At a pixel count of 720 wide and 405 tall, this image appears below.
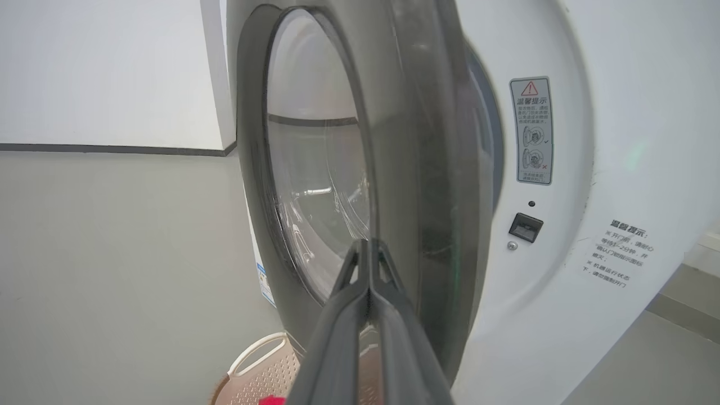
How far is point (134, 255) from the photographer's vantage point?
2.732ft

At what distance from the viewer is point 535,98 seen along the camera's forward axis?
8.20 inches

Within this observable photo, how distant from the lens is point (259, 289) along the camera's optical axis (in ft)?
2.492

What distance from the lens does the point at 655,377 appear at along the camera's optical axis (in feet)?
2.039

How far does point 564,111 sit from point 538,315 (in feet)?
0.583

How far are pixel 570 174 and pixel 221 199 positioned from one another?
1221mm

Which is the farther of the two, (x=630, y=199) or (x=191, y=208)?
(x=191, y=208)

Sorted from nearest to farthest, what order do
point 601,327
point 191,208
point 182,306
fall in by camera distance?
point 601,327
point 182,306
point 191,208

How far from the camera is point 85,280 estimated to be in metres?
0.724

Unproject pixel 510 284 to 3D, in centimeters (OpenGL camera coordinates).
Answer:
(15.0, -8.1, -26.6)

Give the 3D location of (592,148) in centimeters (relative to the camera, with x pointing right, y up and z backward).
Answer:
(16.7, 3.8, -18.8)

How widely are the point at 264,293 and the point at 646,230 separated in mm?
719

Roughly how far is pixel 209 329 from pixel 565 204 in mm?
725

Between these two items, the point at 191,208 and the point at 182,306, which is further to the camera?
the point at 191,208

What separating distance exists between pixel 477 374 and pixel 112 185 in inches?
60.29

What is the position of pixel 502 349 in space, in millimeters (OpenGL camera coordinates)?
(149, -150, -274)

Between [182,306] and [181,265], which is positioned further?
[181,265]

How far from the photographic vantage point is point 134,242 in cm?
88.4

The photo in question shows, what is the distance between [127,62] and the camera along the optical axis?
1.235 meters

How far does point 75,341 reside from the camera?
0.576 m

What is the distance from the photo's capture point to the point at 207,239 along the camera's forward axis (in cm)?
93.3

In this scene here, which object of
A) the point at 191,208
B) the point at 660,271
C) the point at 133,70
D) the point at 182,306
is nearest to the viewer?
the point at 660,271

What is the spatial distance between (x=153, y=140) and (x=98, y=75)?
1.165 feet
